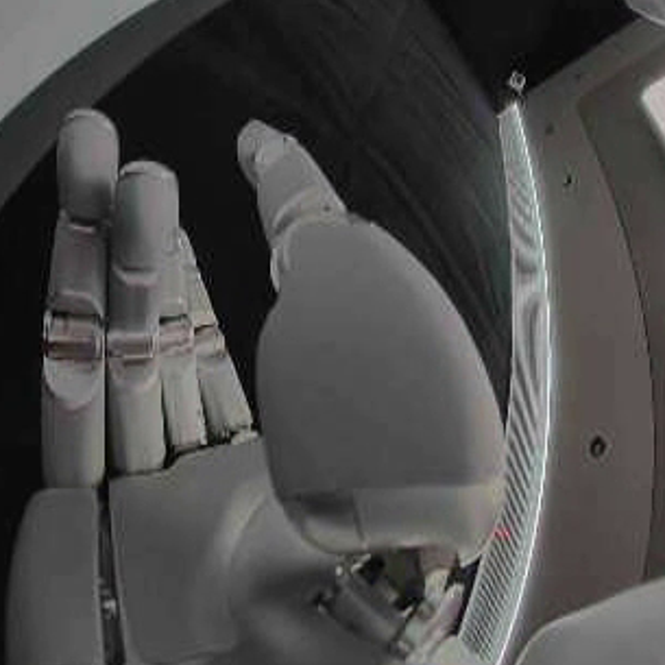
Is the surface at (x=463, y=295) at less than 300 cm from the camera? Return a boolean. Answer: True
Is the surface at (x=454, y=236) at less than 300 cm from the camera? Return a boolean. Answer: True
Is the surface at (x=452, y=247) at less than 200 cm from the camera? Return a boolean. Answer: True
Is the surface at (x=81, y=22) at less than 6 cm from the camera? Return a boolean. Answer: False
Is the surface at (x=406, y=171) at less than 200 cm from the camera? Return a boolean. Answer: True
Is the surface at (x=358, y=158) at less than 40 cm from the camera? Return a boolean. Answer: False
